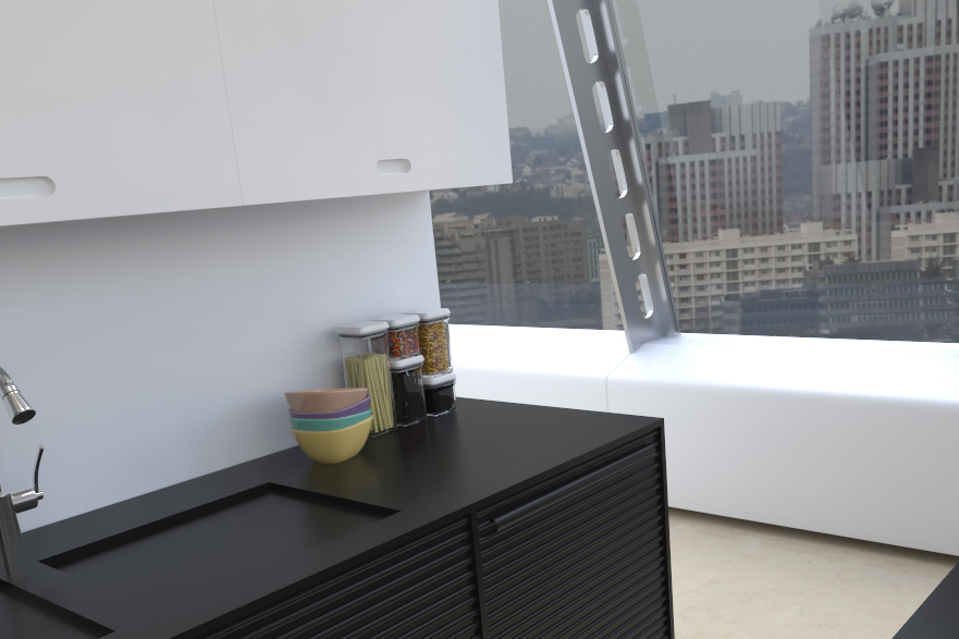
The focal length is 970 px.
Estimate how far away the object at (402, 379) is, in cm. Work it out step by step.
Edge pixels: (392, 315), (411, 425)
True size ≈ 33.0 cm
Size in the image = sqrt((411 - 392)^2 + (425 - 315)^2) = 112 px
Depth = focal length * true size / size in the image = 970 * 33.0 / 112 = 285.8 cm
